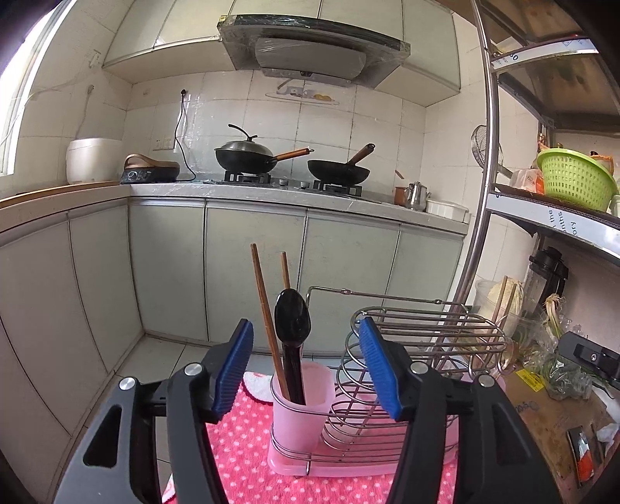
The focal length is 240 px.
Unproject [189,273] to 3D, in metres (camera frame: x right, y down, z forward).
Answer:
(-0.497, 0.042, 0.919)

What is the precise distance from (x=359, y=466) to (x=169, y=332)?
110.5 cm

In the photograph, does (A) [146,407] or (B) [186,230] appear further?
(B) [186,230]

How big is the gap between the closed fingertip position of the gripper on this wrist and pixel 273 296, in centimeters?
87.7

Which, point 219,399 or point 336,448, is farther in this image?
point 336,448

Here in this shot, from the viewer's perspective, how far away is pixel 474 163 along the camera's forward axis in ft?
2.916

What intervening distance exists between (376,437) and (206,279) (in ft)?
2.853

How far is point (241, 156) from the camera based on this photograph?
3.212ft

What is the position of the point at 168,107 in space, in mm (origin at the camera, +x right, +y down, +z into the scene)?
(-907, -1009, 1117)

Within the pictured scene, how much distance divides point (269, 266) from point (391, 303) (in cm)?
58.2

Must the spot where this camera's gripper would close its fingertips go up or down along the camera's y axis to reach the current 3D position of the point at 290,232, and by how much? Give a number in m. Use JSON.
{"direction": "up", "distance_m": 0.150}

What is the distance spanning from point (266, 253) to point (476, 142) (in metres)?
0.813

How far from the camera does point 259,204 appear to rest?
0.863 m

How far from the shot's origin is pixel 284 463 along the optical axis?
213 millimetres

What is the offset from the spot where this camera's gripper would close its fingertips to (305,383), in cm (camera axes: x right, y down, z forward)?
(-0.3, 8.6, 8.9)

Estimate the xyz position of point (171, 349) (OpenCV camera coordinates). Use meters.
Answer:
(-0.676, 0.431, 0.993)

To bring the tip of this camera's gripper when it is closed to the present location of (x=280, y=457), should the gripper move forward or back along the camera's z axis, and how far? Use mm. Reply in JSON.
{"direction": "forward", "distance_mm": 89}

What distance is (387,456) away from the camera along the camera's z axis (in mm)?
223

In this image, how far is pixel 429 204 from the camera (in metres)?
1.150

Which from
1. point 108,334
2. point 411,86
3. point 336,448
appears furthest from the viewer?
point 411,86

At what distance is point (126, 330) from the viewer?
843 millimetres

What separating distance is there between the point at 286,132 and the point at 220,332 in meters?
1.163

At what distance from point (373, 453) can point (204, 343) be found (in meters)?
1.024

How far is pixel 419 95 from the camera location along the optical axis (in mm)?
1125

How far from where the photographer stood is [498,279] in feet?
2.459

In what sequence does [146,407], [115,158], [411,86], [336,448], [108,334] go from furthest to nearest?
[411,86] → [115,158] → [108,334] → [336,448] → [146,407]
